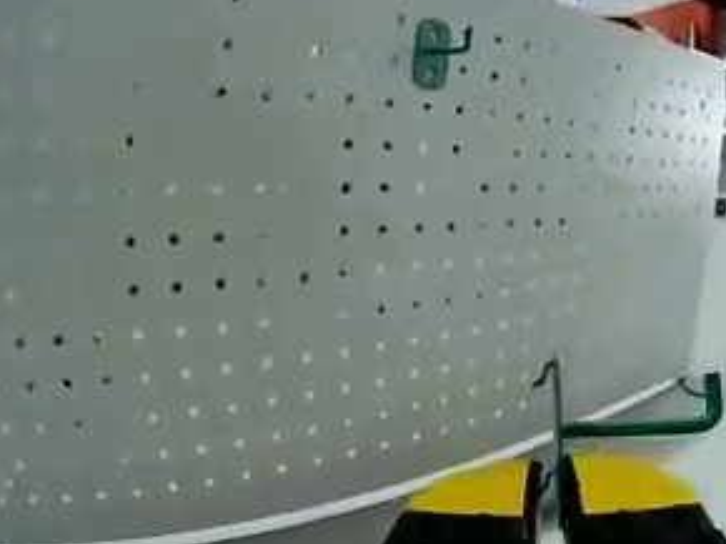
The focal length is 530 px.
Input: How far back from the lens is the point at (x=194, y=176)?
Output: About 27.8 cm from the camera.
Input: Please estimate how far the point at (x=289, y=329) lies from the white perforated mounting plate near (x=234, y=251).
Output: About 5.8 cm.
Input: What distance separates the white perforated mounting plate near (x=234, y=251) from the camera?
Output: That's 29.8 cm.
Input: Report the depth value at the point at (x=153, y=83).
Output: That's 25.6 cm.
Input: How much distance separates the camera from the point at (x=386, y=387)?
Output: It's roughly 36.0 cm from the lens.
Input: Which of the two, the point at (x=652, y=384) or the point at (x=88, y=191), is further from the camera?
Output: The point at (x=652, y=384), I'd say.
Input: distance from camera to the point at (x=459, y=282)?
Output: I'd estimate 36.4 cm.
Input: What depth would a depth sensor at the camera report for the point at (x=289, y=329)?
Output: The camera is 32.2 cm from the point at (x=289, y=329).
